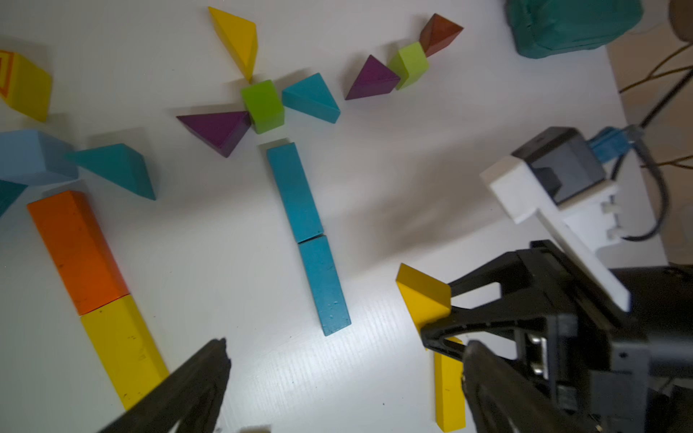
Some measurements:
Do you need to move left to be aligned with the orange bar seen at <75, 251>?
Yes
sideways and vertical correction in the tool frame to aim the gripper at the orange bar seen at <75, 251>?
Left 21.3 cm; down 2.1 cm
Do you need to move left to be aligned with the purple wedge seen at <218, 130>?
Yes
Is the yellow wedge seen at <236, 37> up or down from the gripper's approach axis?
Up
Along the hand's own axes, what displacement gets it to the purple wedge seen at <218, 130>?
Left 11.0 cm; up 5.6 cm; forward 15.5 cm
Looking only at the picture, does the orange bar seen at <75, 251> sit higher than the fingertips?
Yes
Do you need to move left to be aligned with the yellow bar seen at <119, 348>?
Yes
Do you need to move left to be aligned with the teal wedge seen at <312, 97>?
Yes
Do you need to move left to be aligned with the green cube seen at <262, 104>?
Yes
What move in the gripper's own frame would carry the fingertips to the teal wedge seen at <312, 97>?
Left 3.3 cm; up 7.8 cm; forward 19.3 cm
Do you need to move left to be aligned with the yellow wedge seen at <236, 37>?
Yes
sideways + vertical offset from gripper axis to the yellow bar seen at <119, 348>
Left 18.2 cm; down 8.8 cm
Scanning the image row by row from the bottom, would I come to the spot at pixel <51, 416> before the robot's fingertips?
Yes
